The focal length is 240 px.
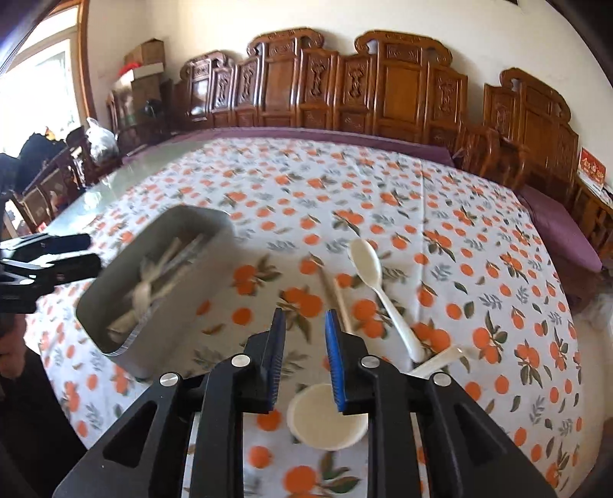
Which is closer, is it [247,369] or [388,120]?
[247,369]

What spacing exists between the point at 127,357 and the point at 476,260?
0.415 m

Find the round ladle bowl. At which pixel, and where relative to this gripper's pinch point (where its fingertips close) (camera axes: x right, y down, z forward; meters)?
(328, 418), offset (0.015, 0.074, 0.007)

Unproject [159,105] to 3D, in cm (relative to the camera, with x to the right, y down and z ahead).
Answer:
(-115.6, -120.8, 130.7)

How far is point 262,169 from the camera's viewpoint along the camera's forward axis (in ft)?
1.595

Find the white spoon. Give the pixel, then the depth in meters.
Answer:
[379,291], 0.236 meters

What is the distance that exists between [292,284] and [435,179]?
41.8 cm

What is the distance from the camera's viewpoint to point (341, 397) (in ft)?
0.212

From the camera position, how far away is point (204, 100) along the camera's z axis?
1.356 m

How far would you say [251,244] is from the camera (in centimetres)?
30.4

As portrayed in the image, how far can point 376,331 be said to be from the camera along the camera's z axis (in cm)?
20.8

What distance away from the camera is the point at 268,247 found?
298 mm

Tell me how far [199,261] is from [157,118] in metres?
1.898

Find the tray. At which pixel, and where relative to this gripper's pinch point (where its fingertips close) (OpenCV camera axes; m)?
[184, 291], offset (-0.114, -0.005, 0.070)

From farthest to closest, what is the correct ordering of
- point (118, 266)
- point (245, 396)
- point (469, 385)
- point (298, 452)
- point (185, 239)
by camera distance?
point (185, 239)
point (118, 266)
point (469, 385)
point (298, 452)
point (245, 396)

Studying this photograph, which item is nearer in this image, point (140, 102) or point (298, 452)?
point (298, 452)

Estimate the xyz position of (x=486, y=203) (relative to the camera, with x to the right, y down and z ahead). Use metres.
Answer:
(0.389, -0.119, 0.387)

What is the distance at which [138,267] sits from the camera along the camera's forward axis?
254 millimetres

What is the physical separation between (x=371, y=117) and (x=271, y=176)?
35.94 inches

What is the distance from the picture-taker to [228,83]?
4.014 ft
